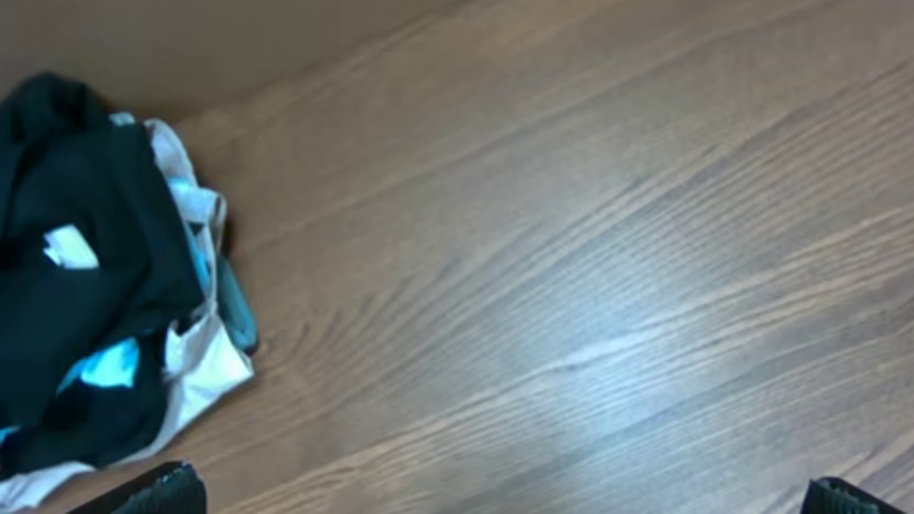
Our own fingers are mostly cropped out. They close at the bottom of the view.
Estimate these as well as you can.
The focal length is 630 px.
You're trying to reach the clothes @ column 4, row 295. Move left or right? Answer in a sentence.
Answer: To reach the clothes @ column 4, row 295, the hand has to go left.
Distance of the clothes @ column 4, row 295 from the lens? Give it in cm. Answer in a sentence.
Answer: The range from the camera to the clothes @ column 4, row 295 is 39.6 cm.
